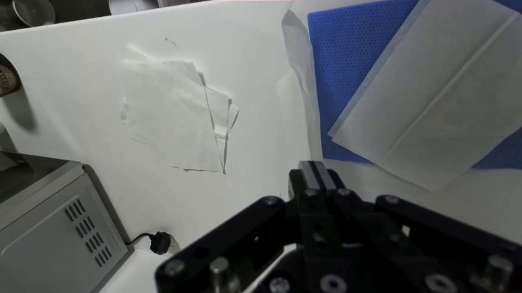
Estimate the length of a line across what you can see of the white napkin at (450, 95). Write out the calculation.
Actual span ~ 15.0 cm
Opposite edges: (392, 52), (507, 136)
Apparent span = sqrt((507 - 392)**2 + (136 - 52)**2) = 142 px
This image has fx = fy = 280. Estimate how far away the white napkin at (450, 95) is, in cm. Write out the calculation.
Distance = focal length * actual span / apparent span = 280 * 15.0 / 142 = 29.6 cm
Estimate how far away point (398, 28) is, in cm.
28.0
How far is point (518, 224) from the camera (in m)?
0.345
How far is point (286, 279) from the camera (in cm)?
7.6
